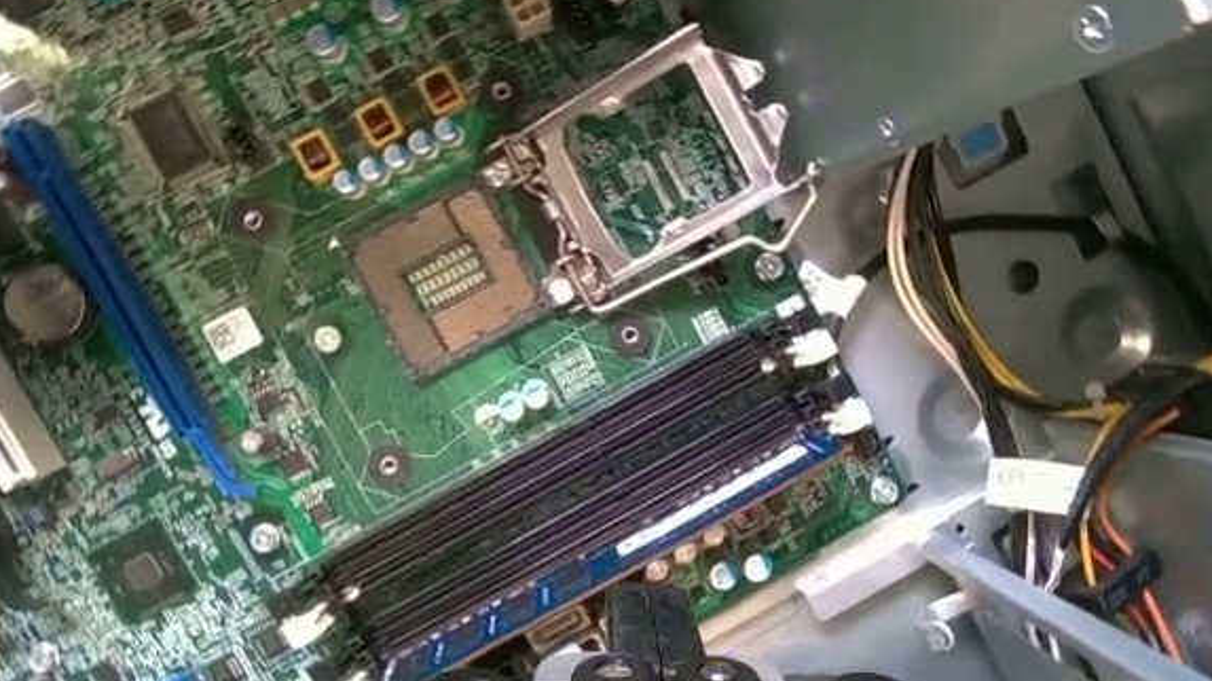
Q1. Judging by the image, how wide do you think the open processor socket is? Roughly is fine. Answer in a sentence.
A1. The open processor socket is roughly 4 centimeters across.

